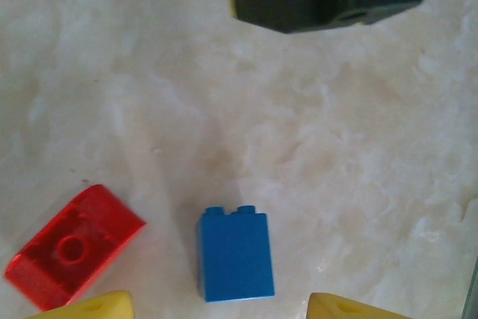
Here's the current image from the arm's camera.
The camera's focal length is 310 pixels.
From the camera's viewpoint, on which side of the blue brick located at x=233, y=242 is the red lego located at x=79, y=243 not located: right or left?
Options: left | right
=> right
Tapping the blue brick located at x=233, y=242 on its right side as the camera sees it: will that move the blue brick located at x=233, y=242 away from the red lego located at x=79, y=243?
Options: no | yes
=> no
